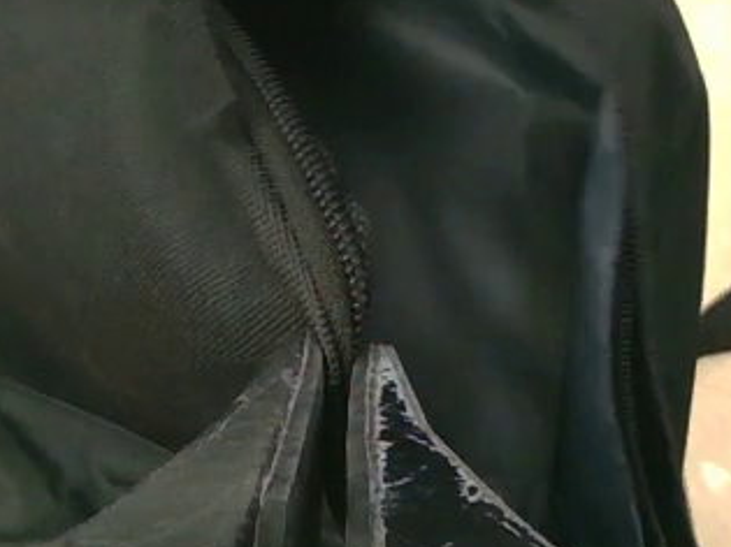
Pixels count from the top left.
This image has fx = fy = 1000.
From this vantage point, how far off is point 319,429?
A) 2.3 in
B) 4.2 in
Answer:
B) 4.2 in
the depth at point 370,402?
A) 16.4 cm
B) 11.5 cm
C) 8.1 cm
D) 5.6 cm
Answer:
B) 11.5 cm
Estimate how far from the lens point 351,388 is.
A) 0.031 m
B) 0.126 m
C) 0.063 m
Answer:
B) 0.126 m
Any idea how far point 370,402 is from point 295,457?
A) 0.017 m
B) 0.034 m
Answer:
A) 0.017 m
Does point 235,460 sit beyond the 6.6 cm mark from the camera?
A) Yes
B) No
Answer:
A) Yes
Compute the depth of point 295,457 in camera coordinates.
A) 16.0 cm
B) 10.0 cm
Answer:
B) 10.0 cm
